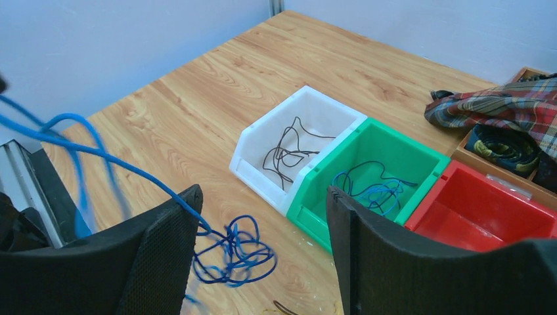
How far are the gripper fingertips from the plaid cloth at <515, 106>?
36.8 cm
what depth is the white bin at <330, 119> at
46.1 cm
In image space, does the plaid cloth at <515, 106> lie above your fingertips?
yes
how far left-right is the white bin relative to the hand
right by 9.3 cm
